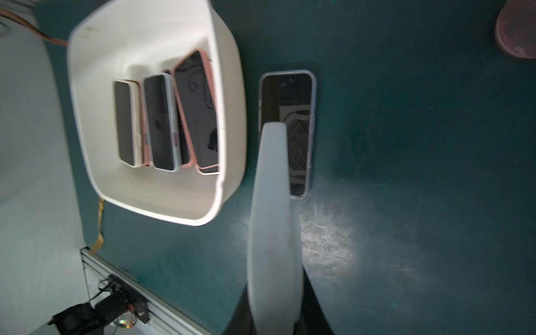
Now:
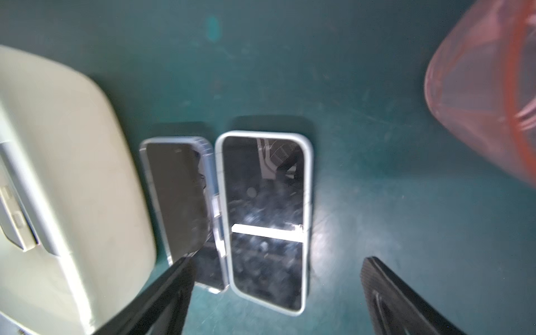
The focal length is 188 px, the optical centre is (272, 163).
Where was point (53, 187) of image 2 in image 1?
[221, 84]
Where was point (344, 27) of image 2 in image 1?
out of view
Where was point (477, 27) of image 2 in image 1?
out of view
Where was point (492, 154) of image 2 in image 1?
out of view
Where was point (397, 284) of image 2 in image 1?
on the gripper
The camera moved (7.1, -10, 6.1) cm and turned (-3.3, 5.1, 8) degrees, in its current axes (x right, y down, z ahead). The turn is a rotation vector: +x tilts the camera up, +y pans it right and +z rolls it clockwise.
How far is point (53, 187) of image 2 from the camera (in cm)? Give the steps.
Same point in image 1: (221, 84)
Lens distortion: small
Without the rotation = (221, 84) rotated by (3.3, -5.1, -8) degrees = (189, 78)
Shift in x = 189 − 53 = 136 px
Pixels from centre = 189 − 272 = -83 px
Depth = (focal length × move right − pixels from centre × move ahead) / shift = (188 × 7.1 − (-83) × 6.1) / 136 = (1334.8 − (-506.3)) / 136 = 1841.1 / 136 = 13.5 cm
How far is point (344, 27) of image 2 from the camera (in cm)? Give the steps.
Same point in image 1: out of view, so can't triangulate
Depth by eye ≈ 11.3 cm
